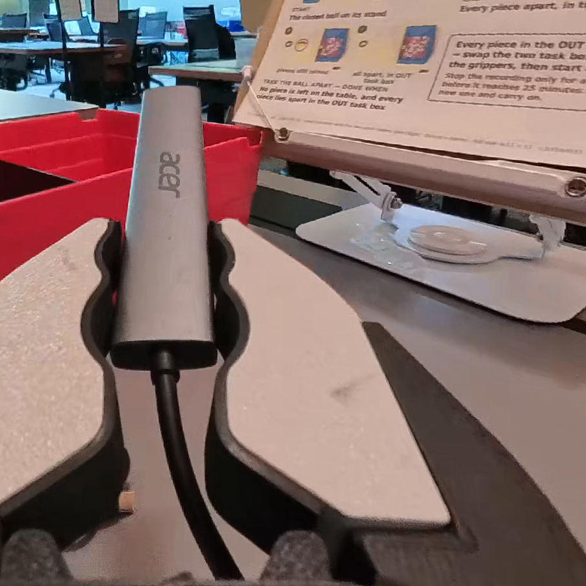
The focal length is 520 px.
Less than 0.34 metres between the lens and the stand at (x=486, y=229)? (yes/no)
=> no
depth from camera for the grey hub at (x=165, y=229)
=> 0.123 metres
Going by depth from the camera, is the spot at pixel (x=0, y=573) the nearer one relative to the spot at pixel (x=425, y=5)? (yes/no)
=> yes
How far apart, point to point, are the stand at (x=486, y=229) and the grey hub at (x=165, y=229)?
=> 0.472 metres
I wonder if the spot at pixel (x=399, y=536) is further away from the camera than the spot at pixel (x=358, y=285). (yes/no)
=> no
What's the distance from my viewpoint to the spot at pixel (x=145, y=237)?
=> 0.121 metres
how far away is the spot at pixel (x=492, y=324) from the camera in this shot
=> 0.396 metres
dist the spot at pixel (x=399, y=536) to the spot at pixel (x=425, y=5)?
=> 0.398 metres
